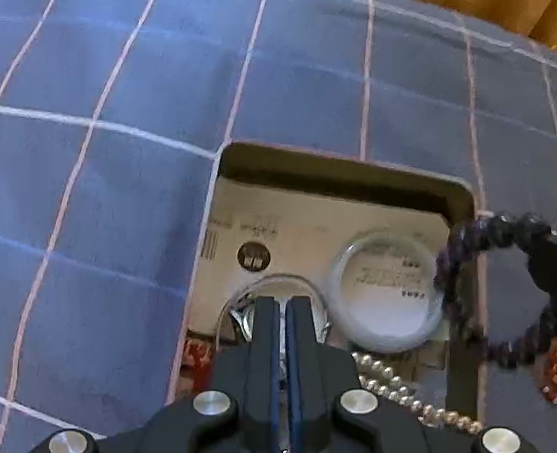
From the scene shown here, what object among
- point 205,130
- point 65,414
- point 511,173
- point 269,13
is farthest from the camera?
point 269,13

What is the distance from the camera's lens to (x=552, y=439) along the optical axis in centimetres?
24.0

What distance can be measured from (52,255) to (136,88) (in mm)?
129

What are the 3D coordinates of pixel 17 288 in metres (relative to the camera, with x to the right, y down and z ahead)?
(-0.150, 0.038, 0.236)

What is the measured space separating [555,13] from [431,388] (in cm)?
75.0

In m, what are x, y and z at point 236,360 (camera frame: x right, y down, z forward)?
(-0.009, 0.029, 0.096)

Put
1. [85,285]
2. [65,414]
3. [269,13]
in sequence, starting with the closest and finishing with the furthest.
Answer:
[65,414] < [85,285] < [269,13]

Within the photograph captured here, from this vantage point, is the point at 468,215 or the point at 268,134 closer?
the point at 468,215

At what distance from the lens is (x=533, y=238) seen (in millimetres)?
133

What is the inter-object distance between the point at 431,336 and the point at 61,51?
326 millimetres

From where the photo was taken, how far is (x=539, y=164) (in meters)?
0.324

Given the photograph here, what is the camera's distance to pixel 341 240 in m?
0.277

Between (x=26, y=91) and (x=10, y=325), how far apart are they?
168mm

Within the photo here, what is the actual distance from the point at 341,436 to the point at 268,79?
0.280m

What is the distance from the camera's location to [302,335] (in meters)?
0.102

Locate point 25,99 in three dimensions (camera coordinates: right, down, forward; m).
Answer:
(-0.181, -0.088, 0.285)

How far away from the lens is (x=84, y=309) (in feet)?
0.782

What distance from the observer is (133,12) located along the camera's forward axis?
326mm

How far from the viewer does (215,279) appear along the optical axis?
254mm

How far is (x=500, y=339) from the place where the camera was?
0.867 ft

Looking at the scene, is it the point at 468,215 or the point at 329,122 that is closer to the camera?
the point at 468,215

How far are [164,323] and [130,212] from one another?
69 mm
